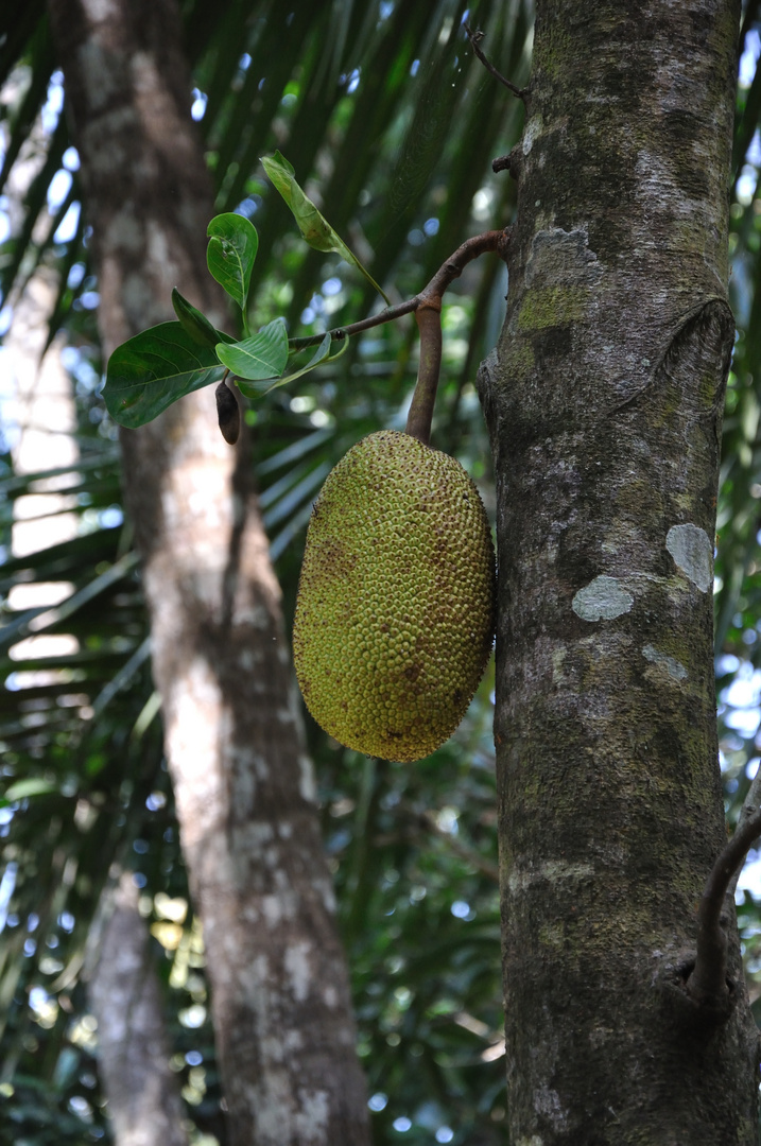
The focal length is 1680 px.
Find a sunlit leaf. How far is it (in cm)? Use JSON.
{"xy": [311, 215], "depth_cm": 160.5}
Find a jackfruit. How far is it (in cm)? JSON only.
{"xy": [394, 600], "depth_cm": 160.4}
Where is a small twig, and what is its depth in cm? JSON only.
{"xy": [426, 294], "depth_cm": 167.6}
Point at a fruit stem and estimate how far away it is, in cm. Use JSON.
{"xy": [427, 370], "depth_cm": 175.0}
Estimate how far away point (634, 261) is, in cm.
147.5
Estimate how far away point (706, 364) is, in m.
1.469
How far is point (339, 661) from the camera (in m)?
1.647
